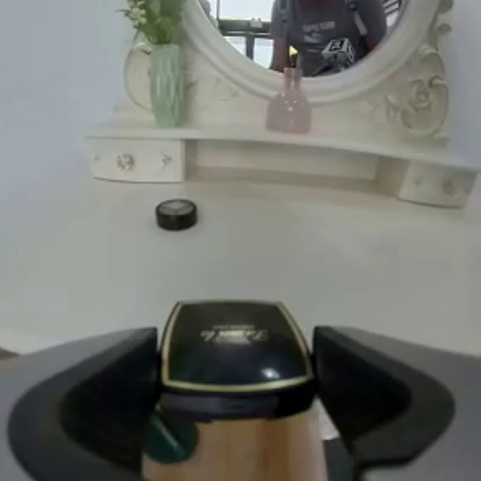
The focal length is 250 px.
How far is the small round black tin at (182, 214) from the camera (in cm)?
28.7
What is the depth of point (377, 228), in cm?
30.4
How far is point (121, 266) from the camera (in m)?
0.22
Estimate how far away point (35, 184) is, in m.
0.38
